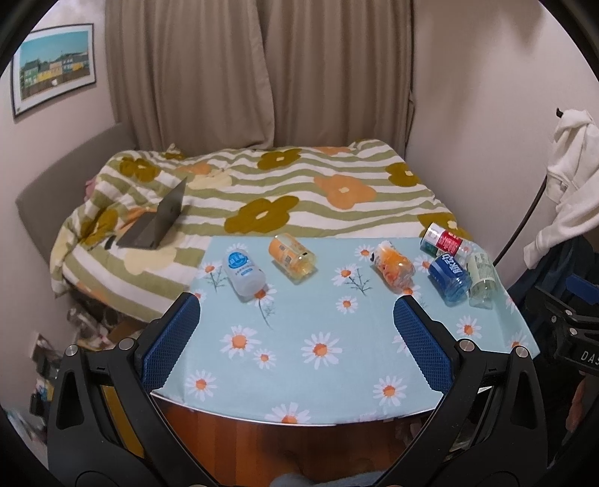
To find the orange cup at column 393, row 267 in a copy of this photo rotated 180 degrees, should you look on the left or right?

left

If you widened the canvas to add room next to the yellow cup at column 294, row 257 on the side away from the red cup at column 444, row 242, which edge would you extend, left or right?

left

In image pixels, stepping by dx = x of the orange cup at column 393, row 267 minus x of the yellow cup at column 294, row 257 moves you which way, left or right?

right

